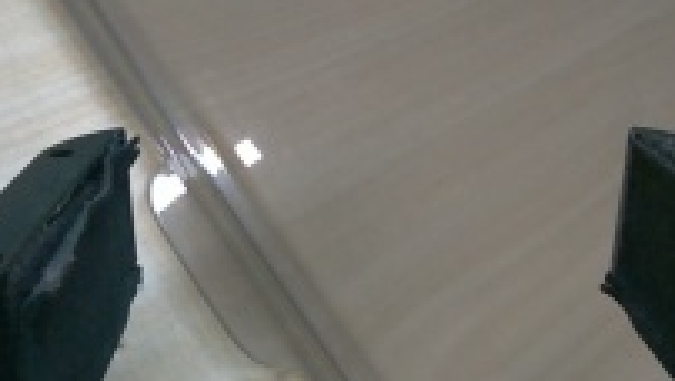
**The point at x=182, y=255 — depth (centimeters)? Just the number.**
14.0

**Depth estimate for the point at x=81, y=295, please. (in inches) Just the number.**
3.2

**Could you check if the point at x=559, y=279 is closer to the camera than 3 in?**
No.

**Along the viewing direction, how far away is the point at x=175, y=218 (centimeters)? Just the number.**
14.2

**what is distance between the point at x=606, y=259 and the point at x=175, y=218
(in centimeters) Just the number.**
11.0

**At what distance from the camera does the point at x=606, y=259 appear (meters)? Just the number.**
0.187

